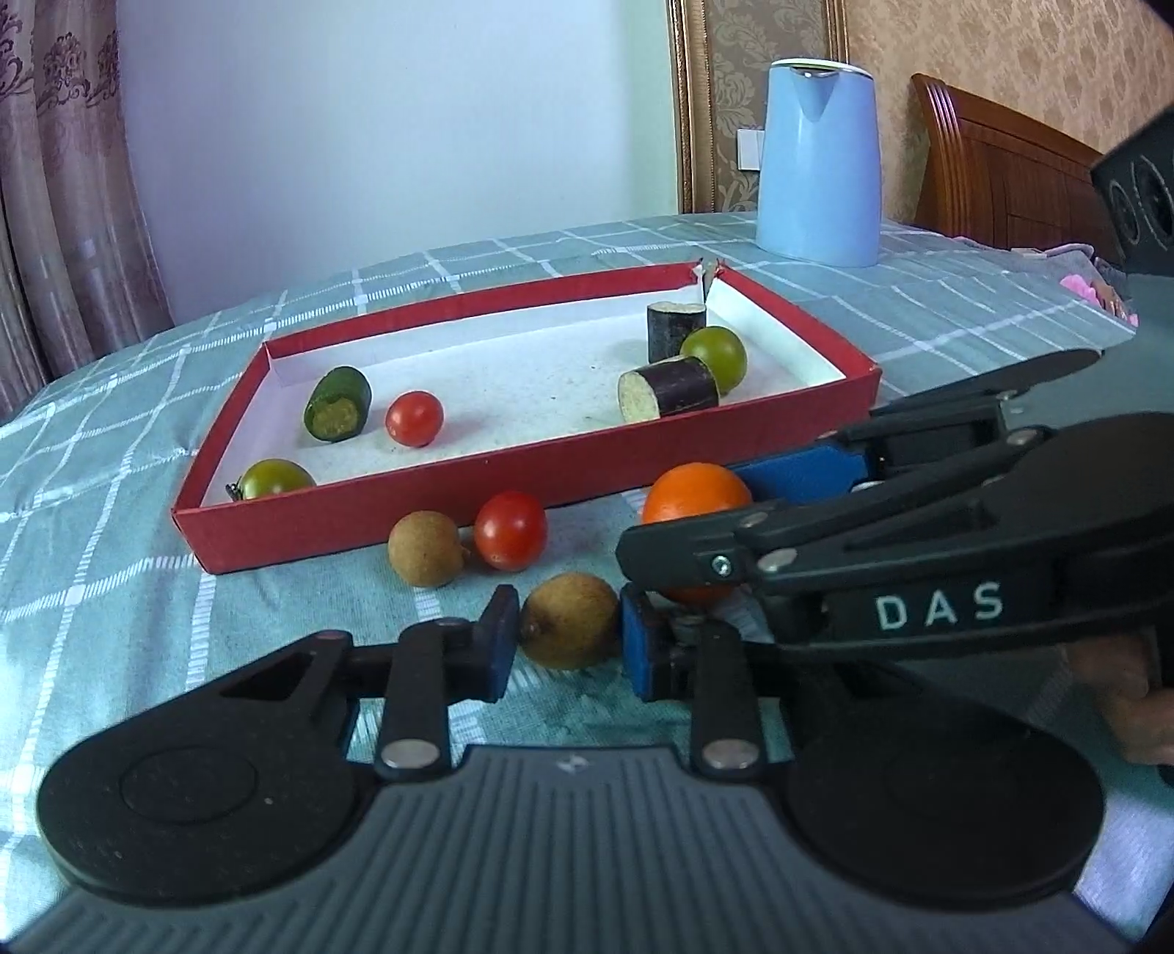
Getting the green fruit seen at (723, 352) to the red tomato seen at (511, 525) means moving it which way on screen, right or left?

left

With fingers that open to 6 cm, is the red tomato seen at (511, 525) too wide for the gripper to close around it?

No

Compared with the light blue kettle, which side is the red tomato seen at (511, 525) on in the image, left or right?

left

As the frame is displayed, does the green fruit seen at (723, 352) sit down or up from the light blue kettle?

down

From where the camera sits, is the green fruit seen at (723, 352) farther or closer than the red tomato seen at (511, 525)?

farther

For the light blue kettle to reach the red tomato seen at (511, 525), which depth direction relative to the camera is needed: farther or closer?

closer

To drag the red tomato seen at (511, 525) across to the green fruit seen at (723, 352), does it go up or down in the image?

up

